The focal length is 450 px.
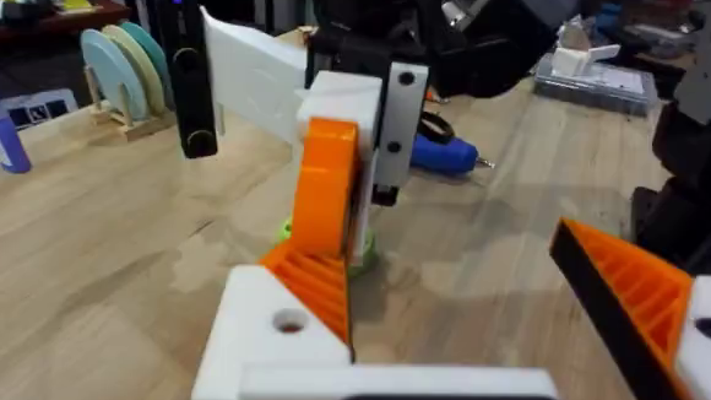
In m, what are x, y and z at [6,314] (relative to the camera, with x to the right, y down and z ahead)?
(-0.266, 0.087, 0.334)

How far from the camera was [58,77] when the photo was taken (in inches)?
69.88

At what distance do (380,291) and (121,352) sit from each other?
205 mm

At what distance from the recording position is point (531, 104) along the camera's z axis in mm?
760

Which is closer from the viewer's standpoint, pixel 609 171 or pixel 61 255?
pixel 61 255

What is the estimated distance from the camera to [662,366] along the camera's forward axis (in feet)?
0.371

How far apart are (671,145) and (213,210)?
42.5cm

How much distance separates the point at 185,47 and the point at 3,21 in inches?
50.13

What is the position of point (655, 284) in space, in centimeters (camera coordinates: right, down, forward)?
(9.0, 2.5, 13.4)

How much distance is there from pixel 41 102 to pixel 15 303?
131.0cm

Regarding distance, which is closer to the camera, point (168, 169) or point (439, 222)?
point (439, 222)

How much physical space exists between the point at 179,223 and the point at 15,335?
0.158 m

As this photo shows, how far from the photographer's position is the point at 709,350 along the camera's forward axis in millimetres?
109

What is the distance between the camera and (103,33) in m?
0.533

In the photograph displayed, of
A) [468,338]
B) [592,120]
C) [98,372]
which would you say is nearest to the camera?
[98,372]

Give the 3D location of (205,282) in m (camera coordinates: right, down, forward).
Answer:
(-0.128, 0.071, 0.377)

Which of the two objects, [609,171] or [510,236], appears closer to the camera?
[510,236]

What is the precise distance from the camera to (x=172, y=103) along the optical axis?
58.9cm

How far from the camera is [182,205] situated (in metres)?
0.461

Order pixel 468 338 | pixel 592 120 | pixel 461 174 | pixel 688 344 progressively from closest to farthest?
pixel 688 344
pixel 468 338
pixel 461 174
pixel 592 120

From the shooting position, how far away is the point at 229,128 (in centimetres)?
60.8

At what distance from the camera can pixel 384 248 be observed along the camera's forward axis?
1.419 feet

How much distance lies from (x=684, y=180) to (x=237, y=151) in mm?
466
